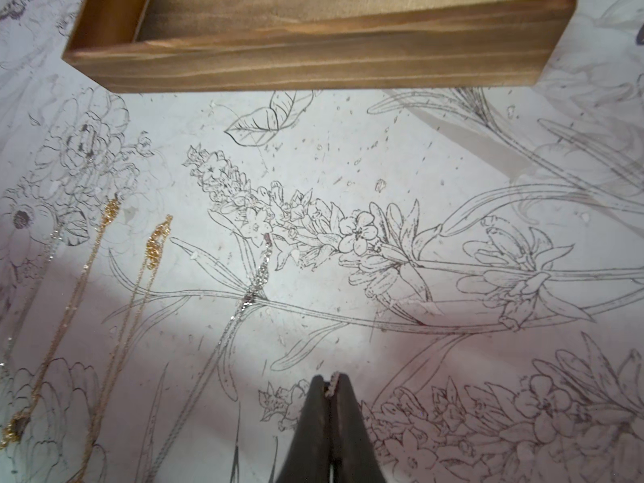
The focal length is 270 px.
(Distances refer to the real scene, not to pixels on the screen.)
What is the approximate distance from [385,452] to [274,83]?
0.638ft

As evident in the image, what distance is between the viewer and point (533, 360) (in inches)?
4.29

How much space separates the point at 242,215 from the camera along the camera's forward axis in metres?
0.17

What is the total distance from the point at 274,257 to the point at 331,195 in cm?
4.6

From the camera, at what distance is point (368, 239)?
0.459 ft

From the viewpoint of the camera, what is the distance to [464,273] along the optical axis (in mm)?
123

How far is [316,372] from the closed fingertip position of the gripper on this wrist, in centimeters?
4.2

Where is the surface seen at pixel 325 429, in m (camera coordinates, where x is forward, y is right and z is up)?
(0.073, 0.001, -0.047)

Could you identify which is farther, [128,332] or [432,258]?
[128,332]

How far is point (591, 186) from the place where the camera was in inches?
4.44

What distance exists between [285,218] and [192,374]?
3.88 inches

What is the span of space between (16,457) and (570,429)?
321 millimetres

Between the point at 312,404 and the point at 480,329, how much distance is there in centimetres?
8.1

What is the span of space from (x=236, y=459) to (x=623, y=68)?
25.2 centimetres

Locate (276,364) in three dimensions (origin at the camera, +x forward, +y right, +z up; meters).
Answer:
(0.144, -0.024, -0.060)

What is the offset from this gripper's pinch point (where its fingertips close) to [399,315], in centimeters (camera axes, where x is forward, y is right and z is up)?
(3.2, 3.4, 1.6)

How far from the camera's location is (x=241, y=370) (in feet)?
0.49

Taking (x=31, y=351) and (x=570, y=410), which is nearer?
(x=570, y=410)

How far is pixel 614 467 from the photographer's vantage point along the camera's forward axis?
9.6 cm

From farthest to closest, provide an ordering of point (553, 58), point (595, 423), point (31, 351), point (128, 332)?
1. point (31, 351)
2. point (128, 332)
3. point (553, 58)
4. point (595, 423)

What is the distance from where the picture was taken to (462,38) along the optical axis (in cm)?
11.2

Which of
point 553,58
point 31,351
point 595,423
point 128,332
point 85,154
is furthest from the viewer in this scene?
point 85,154

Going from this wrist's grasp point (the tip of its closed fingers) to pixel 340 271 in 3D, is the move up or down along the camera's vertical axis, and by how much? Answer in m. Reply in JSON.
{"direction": "up", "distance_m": 0.035}

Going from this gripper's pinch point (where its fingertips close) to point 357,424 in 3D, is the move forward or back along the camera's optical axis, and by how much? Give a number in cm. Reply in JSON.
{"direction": "back", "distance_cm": 2.5}

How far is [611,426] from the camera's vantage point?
0.322ft

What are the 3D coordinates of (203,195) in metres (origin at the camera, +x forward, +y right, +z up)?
(0.181, -0.078, 0.029)

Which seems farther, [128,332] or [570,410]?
[128,332]
